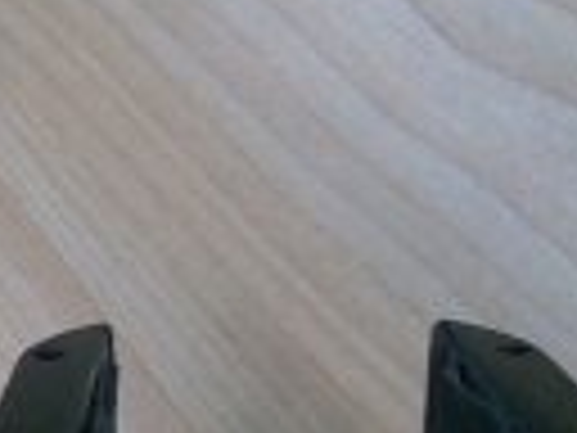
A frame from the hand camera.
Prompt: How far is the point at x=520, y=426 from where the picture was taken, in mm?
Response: 79 mm

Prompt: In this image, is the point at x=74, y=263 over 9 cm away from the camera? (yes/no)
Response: Yes

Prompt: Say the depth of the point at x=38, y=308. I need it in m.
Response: 0.152 m

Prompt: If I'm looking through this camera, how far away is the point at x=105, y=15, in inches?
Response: 6.7 in

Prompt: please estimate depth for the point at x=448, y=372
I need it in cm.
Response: 9.6 cm

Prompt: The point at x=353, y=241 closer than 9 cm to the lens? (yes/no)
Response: No

